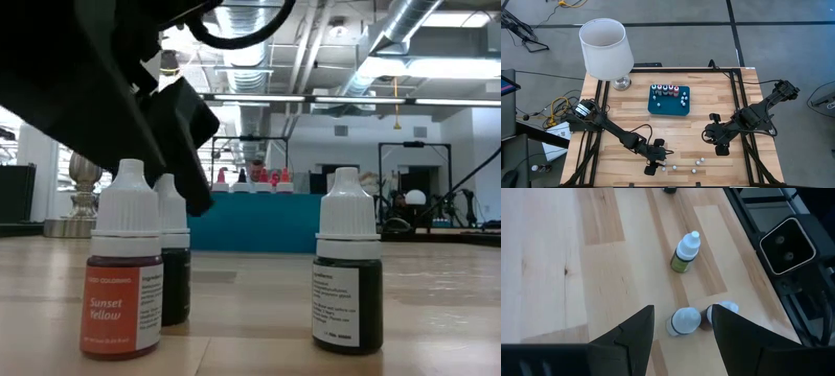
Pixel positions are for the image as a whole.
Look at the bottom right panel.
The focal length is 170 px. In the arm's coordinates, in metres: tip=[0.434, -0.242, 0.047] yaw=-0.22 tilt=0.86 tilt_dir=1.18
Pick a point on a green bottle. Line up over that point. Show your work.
Green bottle: at (685, 252)
Where the gripper would land: (683, 314)
Offset right in the image ≈ 0.004 m
Offset up in the image ≈ 0.053 m
Image right, in the arm's axes = (cos(yaw), sin(yaw)) = (cos(-0.22), sin(-0.22)) = (0.976, -0.218)
Image up, in the arm's axes = (-sin(yaw), cos(yaw)) = (0.218, 0.976)
Move = offset right × image right + offset up × image up = 0.004 × (0.976, -0.218) + 0.053 × (0.218, 0.976) = (0.015, 0.051) m
Target = tip + move = (0.434, -0.242) + (0.015, 0.051) = (0.449, -0.191) m
Length of the move = √(0.015² + 0.051²) = 0.053 m
Lined up already (within 0.02 m)? 0.053 ≥ 0.02, so no
